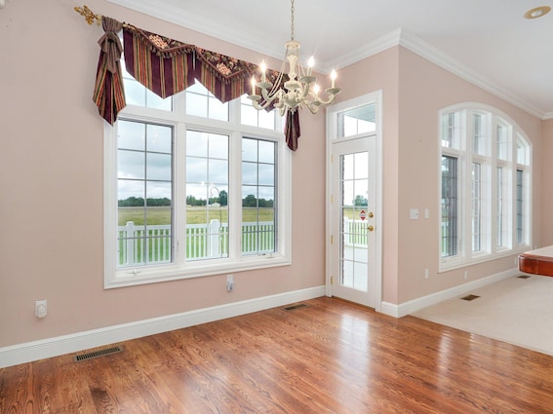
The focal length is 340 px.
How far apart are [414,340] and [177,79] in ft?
11.0

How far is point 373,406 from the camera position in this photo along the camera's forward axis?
208 cm

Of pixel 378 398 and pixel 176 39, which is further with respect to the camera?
pixel 176 39

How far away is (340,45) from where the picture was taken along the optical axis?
401 cm

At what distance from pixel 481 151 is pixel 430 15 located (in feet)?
9.39

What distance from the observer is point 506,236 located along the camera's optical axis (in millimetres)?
5927

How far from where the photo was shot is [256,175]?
407 cm

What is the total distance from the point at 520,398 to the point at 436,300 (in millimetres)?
2126

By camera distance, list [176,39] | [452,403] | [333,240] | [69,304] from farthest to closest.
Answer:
1. [333,240]
2. [176,39]
3. [69,304]
4. [452,403]

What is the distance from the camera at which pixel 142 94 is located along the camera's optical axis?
3.27m

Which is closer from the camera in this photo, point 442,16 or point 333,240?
point 442,16

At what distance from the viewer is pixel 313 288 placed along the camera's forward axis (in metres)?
4.48

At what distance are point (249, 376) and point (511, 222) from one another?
18.5 feet

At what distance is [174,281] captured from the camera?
337 centimetres

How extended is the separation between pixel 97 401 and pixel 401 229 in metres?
3.20

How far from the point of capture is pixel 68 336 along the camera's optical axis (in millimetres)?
2824

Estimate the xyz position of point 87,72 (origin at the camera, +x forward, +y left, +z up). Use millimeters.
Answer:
(2904, 1615, 1150)

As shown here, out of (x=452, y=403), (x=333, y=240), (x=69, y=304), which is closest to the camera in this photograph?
(x=452, y=403)

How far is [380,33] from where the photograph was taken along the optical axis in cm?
372

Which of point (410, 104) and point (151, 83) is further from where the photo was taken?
point (410, 104)

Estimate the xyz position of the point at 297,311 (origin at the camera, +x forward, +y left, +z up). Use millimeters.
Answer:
(3940, -252, -1219)

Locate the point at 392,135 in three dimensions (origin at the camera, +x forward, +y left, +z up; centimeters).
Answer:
(382, -132, 81)

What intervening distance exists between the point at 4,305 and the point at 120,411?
1.31 metres
